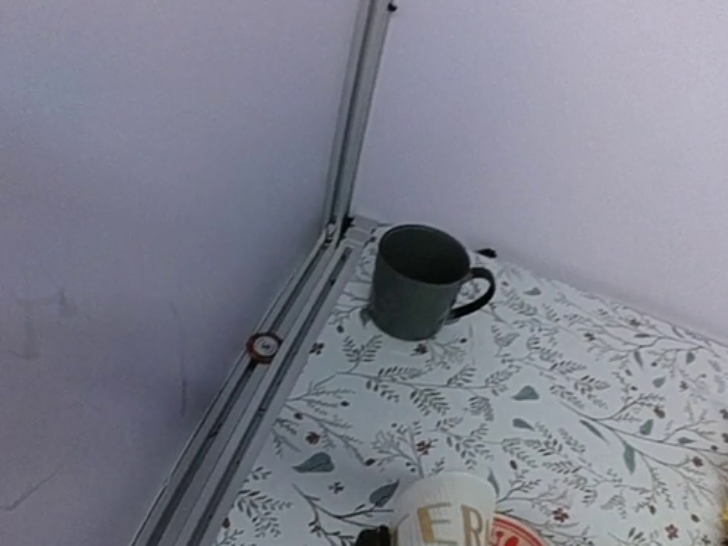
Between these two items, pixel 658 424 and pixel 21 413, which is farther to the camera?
pixel 658 424

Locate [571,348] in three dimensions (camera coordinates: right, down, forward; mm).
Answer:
(239, 86, 537)

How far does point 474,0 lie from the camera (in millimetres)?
476

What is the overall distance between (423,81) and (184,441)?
45.6 cm

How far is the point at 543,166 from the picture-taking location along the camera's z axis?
56.4 centimetres

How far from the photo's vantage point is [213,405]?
0.453m

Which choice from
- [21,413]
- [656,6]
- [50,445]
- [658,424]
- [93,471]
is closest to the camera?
[21,413]

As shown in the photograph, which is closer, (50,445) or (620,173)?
(50,445)

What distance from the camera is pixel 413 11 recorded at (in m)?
0.502

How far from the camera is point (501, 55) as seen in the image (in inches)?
19.82

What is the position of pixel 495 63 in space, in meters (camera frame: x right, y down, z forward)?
(0.143, -0.234, 0.511)

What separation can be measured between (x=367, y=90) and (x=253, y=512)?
1.504ft

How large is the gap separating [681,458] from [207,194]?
0.526 metres

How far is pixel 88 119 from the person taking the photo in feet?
0.640

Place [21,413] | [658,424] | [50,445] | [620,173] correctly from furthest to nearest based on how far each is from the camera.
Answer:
[620,173], [658,424], [50,445], [21,413]

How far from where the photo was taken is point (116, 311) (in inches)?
10.47

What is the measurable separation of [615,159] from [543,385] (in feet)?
0.913

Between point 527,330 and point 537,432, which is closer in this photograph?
point 537,432

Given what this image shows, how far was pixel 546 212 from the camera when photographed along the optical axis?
599 mm

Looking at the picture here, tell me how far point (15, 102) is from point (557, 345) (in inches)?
21.38

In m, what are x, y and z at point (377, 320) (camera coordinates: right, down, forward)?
(0.014, 0.049, 0.509)

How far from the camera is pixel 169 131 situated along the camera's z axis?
263 mm

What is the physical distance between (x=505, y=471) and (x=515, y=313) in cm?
21.2
